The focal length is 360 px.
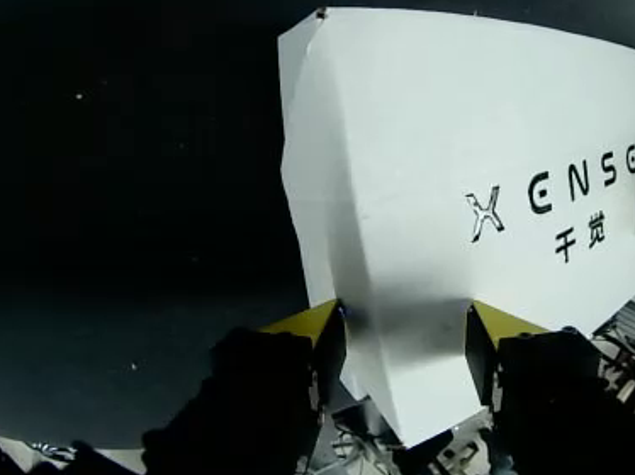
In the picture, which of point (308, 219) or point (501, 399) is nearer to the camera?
point (501, 399)

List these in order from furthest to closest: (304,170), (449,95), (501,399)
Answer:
(304,170) > (449,95) > (501,399)

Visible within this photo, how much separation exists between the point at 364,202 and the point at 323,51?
0.043 m

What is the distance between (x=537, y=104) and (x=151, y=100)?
0.140m

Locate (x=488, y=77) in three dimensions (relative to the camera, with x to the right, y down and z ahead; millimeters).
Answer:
(54, -52, 98)

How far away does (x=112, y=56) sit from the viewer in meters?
0.100

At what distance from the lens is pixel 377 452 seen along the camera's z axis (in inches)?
38.76

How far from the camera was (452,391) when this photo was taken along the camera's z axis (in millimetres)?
123

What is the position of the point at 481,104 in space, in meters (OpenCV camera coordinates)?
(0.051, -0.042, 0.099)

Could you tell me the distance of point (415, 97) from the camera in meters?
0.093

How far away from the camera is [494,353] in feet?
0.264

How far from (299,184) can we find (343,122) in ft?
0.126

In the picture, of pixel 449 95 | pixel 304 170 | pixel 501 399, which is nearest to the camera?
pixel 501 399

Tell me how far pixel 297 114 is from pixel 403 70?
36 millimetres

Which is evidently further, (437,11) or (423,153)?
(437,11)

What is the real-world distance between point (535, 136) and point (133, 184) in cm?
15.0

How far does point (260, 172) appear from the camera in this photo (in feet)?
0.435

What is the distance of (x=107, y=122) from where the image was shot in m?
0.109

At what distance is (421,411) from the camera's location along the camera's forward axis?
0.122 metres

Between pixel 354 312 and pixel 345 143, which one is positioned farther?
pixel 354 312

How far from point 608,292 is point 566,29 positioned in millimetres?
159

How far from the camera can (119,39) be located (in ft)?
0.322

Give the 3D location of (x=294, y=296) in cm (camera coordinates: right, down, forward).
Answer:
(-1.1, 2.6, 15.9)
